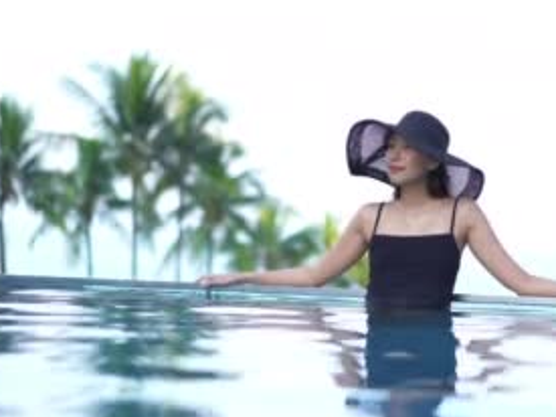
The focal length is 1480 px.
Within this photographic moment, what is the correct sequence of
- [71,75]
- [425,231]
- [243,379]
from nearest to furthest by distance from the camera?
[243,379] → [425,231] → [71,75]

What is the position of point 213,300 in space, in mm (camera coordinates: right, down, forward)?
(-294, 420, 6794)

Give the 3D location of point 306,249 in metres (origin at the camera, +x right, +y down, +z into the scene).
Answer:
(0.64, 0.94, 33.46)

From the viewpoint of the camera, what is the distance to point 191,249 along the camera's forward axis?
35.8 meters

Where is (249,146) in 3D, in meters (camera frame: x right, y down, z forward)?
(-0.61, -1.34, 32.19)

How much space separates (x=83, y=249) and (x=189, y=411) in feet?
107

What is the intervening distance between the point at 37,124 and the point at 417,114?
2998 cm

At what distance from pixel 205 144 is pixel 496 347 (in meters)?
27.7

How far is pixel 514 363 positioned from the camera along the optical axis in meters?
3.73

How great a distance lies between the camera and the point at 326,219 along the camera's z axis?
33.7m

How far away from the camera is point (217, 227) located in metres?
33.3

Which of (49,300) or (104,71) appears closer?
(49,300)

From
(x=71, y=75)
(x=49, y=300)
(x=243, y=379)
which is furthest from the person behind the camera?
(x=71, y=75)

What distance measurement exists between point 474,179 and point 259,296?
68.9 inches

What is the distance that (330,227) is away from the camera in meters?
33.5

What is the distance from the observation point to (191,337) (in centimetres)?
439

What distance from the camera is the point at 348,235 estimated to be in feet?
17.9

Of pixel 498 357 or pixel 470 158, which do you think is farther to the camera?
pixel 470 158

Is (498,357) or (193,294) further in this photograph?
(193,294)

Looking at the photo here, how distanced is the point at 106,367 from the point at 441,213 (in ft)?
7.20

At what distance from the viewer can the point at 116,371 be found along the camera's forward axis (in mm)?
3280

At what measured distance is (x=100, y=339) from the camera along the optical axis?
167 inches

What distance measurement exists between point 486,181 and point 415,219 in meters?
0.30
